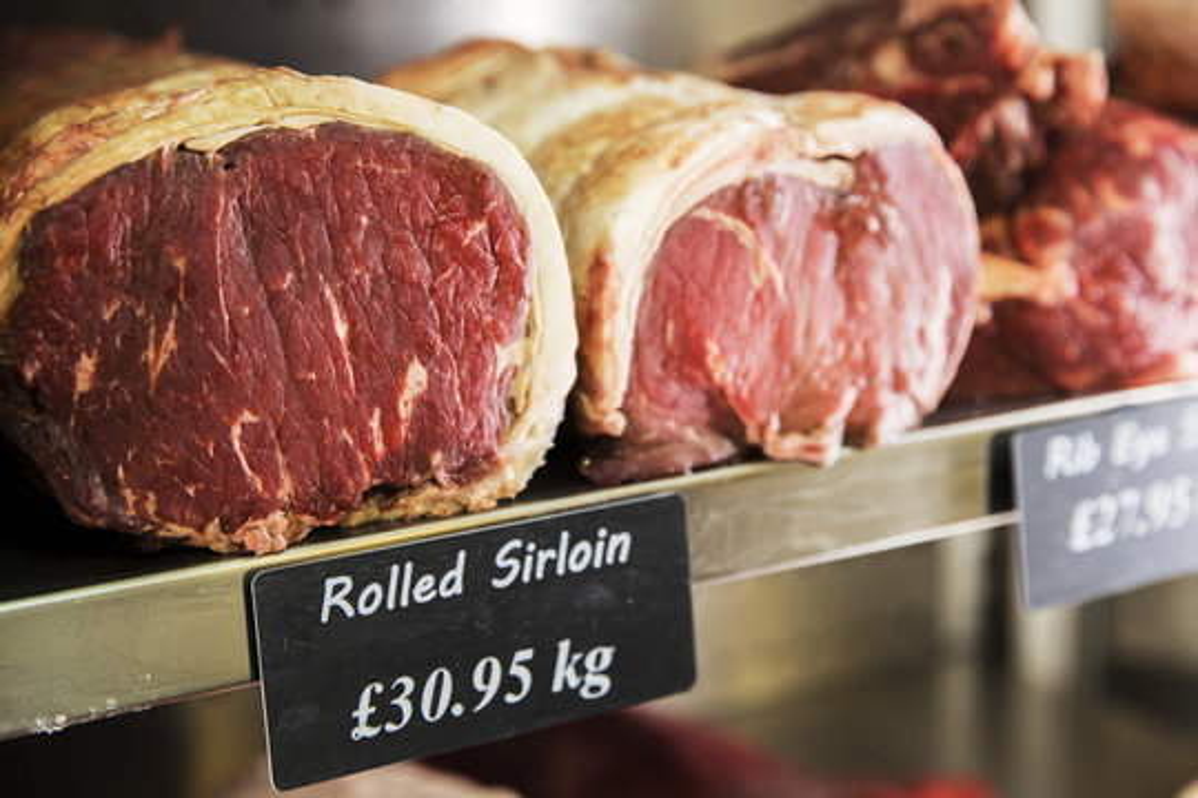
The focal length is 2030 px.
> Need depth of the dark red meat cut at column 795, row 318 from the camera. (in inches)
26.5 inches
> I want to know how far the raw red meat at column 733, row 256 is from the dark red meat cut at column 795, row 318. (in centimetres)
3.2 centimetres
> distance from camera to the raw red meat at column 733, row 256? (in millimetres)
658 millimetres
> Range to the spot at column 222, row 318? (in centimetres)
58.1 centimetres
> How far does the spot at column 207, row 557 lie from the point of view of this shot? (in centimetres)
59.0 centimetres
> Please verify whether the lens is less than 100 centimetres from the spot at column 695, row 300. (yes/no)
Yes
